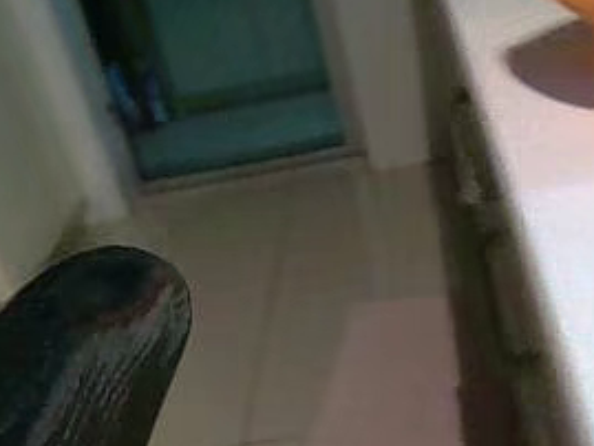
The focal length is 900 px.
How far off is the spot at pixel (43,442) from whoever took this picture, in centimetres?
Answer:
6.9 centimetres
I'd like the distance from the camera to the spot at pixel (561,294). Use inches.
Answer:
10.1 inches
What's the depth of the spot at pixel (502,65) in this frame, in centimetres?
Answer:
44.9 centimetres
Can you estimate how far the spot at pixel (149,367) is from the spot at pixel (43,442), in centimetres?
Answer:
2.3 centimetres
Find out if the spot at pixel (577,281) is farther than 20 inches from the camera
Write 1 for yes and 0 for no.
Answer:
0
